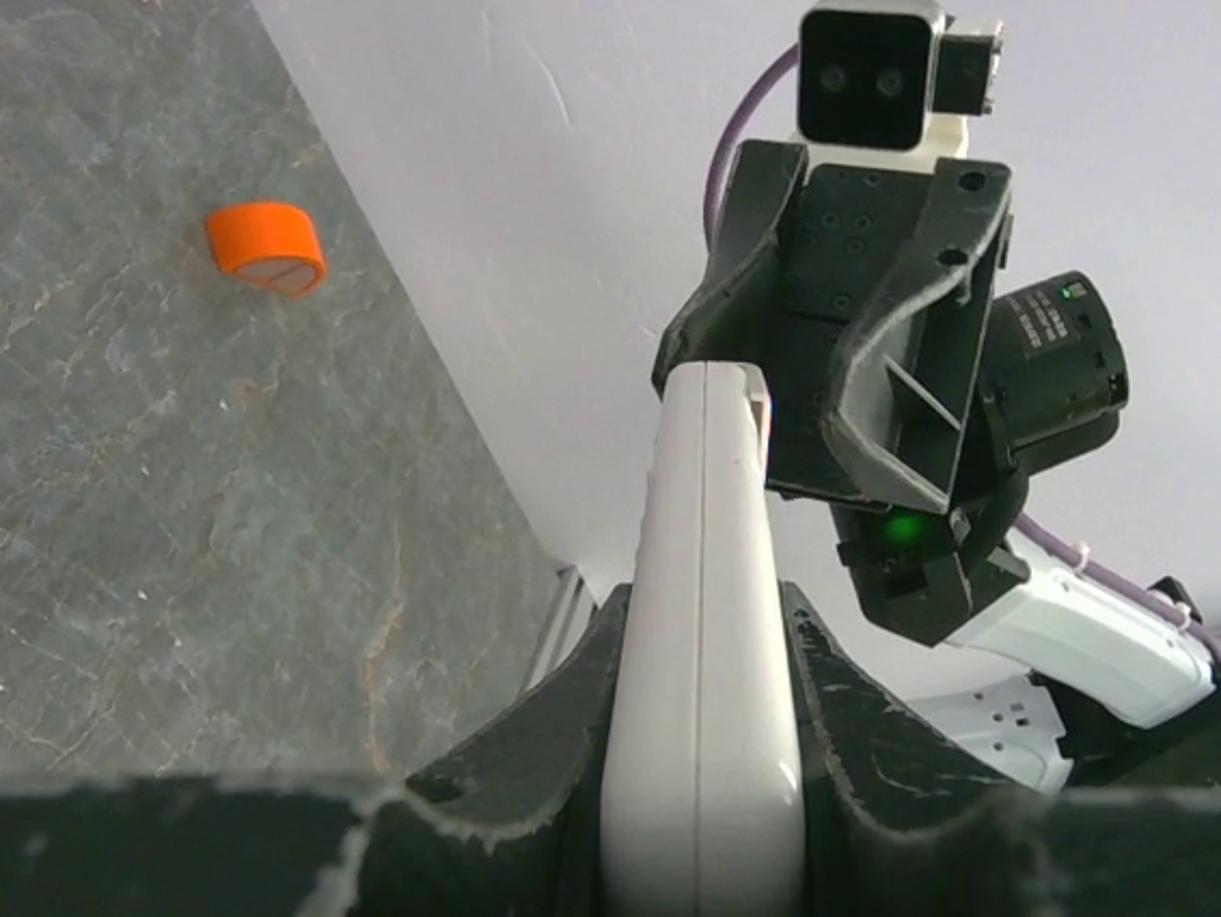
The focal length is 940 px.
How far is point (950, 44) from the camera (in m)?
0.283
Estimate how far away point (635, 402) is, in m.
0.785
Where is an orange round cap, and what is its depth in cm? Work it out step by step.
Pixel: (264, 247)
Edges: (214, 263), (320, 239)
Size in the image = sqrt((320 - 214)^2 + (263 - 239)^2) = 109 px
Actual size ≈ 5.7 cm
Depth = focal length * actual size / size in the image = 940 * 5.7 / 109 = 49.2 cm
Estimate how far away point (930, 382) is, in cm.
25.7
